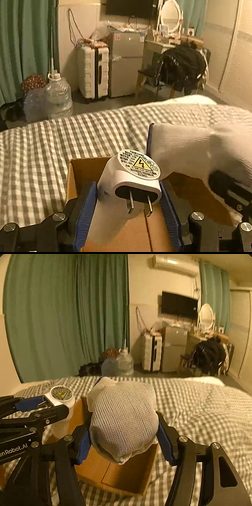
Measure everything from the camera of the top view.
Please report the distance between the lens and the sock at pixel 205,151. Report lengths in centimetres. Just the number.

12.4

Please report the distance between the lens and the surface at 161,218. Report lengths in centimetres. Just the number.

27.5

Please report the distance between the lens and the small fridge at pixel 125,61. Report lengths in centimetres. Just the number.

187.5

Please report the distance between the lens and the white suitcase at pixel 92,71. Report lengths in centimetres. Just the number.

173.4

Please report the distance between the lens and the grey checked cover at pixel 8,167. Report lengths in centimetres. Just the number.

27.8

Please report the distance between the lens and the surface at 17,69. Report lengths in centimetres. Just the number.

172.6

